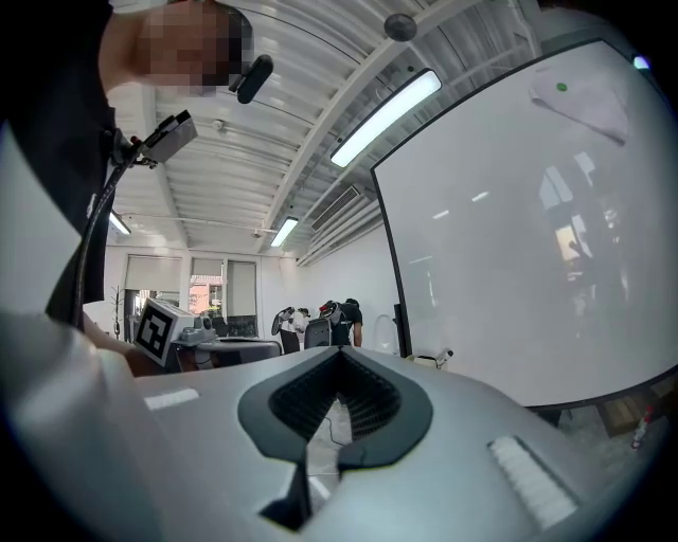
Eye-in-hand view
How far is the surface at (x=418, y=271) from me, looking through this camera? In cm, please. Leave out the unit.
46.1
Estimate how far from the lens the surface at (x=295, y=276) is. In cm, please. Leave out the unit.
451.6
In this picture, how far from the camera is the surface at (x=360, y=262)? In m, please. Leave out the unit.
2.996
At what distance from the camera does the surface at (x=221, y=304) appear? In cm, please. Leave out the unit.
333.4
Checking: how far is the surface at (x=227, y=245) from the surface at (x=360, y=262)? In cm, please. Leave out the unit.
322.7
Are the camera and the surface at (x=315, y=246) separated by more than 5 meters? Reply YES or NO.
NO.
